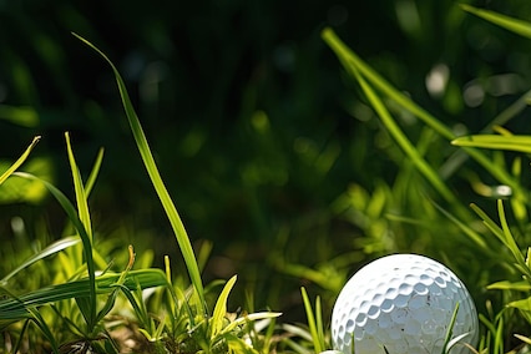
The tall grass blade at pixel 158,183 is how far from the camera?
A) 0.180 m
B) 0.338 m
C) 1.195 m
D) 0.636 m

B)

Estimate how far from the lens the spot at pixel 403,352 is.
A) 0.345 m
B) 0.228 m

A)

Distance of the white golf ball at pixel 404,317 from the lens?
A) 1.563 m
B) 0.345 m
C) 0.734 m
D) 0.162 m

B)

